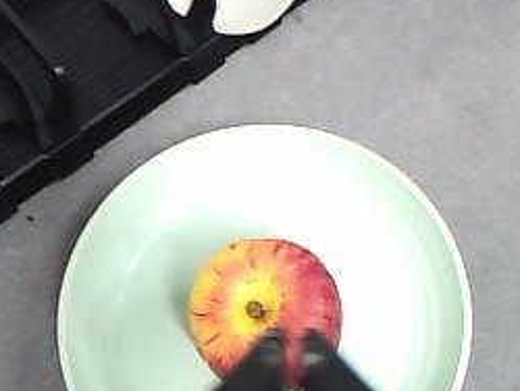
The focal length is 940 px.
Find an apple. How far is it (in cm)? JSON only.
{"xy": [265, 283], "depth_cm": 41.5}
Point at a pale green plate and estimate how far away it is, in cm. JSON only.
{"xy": [306, 188], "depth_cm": 50.0}
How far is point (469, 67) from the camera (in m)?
0.55
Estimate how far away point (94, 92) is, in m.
0.52
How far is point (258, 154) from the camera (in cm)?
50.1
